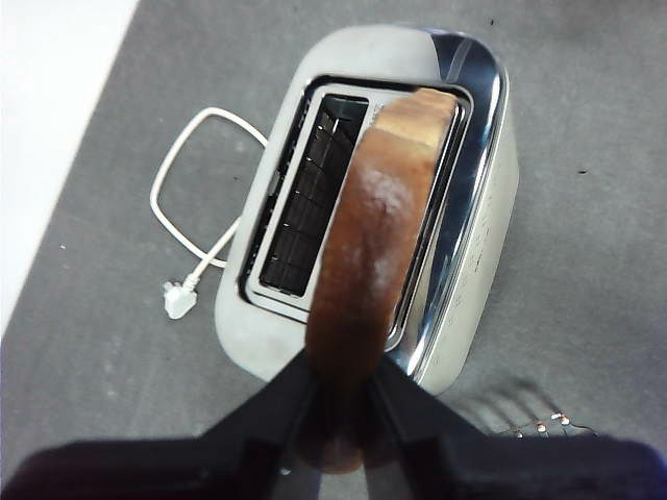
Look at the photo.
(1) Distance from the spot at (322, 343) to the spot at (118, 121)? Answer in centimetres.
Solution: 68.6 cm
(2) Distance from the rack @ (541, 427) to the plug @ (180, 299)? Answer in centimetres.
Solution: 38.9 cm
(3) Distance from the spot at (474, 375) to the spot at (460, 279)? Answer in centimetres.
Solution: 17.5 cm
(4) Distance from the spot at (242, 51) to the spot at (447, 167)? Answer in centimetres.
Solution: 43.5 cm
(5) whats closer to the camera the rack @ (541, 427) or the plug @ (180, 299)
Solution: the rack
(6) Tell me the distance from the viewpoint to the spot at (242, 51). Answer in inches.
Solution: 24.1 in
